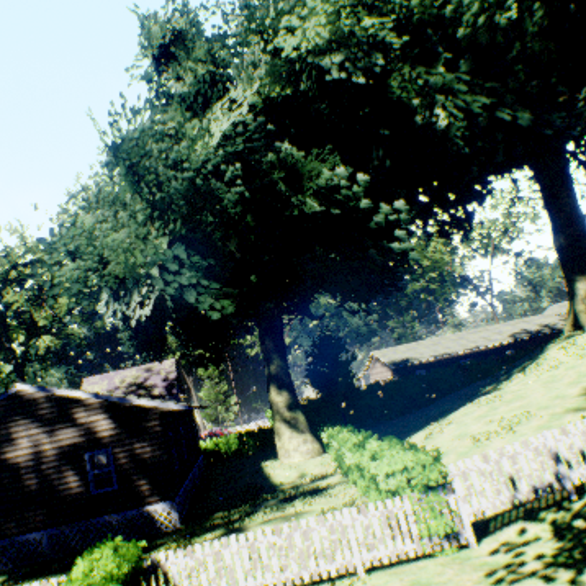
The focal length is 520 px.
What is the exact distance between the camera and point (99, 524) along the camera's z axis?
759 inches

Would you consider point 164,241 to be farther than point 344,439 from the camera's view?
Yes

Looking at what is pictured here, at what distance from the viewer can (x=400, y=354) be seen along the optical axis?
5954 cm

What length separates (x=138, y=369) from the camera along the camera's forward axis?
62.7 meters

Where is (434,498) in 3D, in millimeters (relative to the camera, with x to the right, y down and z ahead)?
(3005, 4488, 11740)

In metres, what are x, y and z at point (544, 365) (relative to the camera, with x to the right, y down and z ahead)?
(11.84, 3.53, 26.59)

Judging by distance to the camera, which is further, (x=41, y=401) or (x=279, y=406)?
(x=279, y=406)

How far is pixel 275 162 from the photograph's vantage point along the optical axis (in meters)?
20.9

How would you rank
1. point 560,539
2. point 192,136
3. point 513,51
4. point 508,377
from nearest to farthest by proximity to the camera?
point 560,539 < point 192,136 < point 513,51 < point 508,377

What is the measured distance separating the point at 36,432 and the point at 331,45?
19212mm

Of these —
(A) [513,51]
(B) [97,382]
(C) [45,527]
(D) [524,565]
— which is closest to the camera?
(D) [524,565]

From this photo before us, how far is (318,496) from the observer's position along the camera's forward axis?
2039 cm

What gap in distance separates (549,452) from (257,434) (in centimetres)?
3423

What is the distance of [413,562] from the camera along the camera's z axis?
38.0ft

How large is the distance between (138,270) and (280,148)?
1003 centimetres

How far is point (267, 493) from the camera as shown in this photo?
2329 centimetres

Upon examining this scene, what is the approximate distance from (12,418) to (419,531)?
16.0m

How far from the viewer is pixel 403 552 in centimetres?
1147

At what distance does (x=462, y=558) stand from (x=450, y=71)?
2213cm

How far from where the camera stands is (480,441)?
1832cm

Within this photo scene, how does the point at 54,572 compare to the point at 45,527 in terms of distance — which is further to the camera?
the point at 45,527

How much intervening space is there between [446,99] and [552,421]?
48.9ft

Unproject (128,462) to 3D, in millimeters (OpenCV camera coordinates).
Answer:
(-6527, 6669, 19835)
